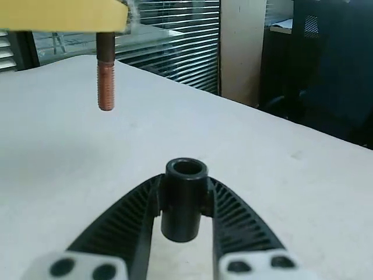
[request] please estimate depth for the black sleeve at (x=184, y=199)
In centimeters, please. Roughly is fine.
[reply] Roughly 12 cm
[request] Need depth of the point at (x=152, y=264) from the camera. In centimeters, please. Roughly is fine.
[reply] Roughly 23 cm
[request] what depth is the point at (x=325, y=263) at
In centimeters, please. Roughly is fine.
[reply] Roughly 24 cm
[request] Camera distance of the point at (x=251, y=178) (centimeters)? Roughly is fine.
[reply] Roughly 33 cm
